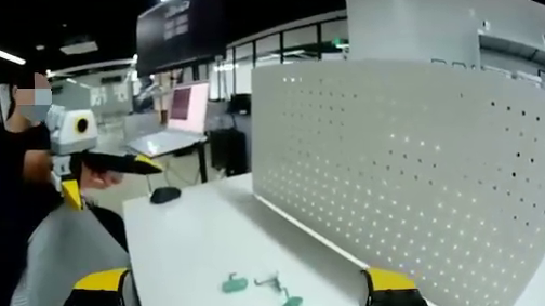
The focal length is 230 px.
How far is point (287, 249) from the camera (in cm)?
44.6
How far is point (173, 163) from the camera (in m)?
3.531
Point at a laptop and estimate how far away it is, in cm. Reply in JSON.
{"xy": [180, 120], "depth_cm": 103.7}
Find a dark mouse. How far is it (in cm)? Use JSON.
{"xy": [164, 195], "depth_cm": 64.6}
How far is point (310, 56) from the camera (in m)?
3.956
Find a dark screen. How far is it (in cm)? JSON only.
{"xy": [181, 26], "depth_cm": 76.4}
